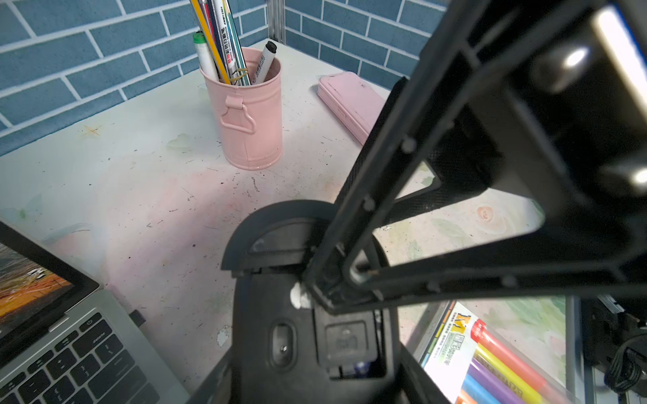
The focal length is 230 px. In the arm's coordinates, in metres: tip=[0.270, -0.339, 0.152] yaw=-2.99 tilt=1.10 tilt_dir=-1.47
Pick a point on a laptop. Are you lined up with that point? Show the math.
Laptop: at (77, 355)
Spot straight below the gripper: (300, 371)
Gap right in the picture ≈ -0.194 m
Gap up in the picture ≈ 0.008 m
Picture right, in the arm's axes = (cos(yaw), sin(yaw)) = (cos(-2.99), sin(-2.99)) = (-0.989, -0.151)
Picture up, in the arm's axes = (-sin(yaw), cos(yaw)) = (0.151, -0.989)
Move = gap right × picture right + gap up × picture up = -0.194 × (-0.989, -0.151) + 0.008 × (0.151, -0.989) = (0.193, 0.021) m
Goal = tip + move = (0.270, -0.339) + (0.193, 0.021) = (0.463, -0.318) m
Distance to move = √(0.193² + 0.021²) = 0.194 m
Lined up (within 0.02 m)? 0.194 ≥ 0.02, so no
